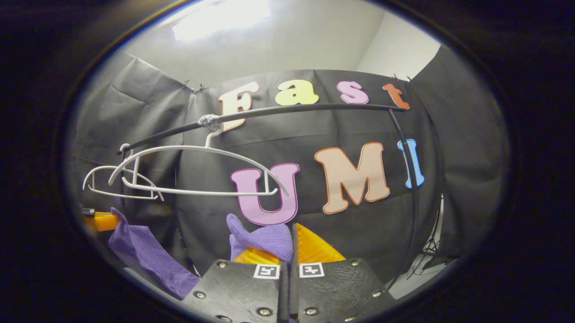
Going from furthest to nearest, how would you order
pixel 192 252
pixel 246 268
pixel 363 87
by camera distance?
pixel 363 87 → pixel 192 252 → pixel 246 268

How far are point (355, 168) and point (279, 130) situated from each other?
397 millimetres

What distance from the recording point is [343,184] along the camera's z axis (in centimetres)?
56.7

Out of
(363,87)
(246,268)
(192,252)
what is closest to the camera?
(246,268)

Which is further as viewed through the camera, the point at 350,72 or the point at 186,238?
the point at 350,72

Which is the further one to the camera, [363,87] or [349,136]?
[363,87]

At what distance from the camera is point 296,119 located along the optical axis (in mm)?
667

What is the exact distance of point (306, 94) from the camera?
2.365 feet

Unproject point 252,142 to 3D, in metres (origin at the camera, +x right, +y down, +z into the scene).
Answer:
(-0.169, -0.123, 0.654)

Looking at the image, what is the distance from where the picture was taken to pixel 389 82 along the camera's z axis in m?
0.750

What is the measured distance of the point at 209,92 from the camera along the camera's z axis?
2.643 ft

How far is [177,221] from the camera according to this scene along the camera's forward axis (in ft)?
1.605

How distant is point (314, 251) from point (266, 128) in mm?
656

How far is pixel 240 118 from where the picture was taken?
11.32 inches

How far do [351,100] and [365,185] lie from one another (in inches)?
21.69

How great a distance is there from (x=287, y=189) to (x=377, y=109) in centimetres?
46.7

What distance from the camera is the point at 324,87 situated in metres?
0.743

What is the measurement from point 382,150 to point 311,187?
1.320 ft

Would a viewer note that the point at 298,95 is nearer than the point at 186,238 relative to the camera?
No

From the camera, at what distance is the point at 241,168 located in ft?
2.072

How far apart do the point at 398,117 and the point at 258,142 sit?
839mm

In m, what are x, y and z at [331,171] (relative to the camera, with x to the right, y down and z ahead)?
(0.181, 0.029, 0.574)

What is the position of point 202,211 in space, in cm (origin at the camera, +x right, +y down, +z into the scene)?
(-41.3, 25.4, 57.4)
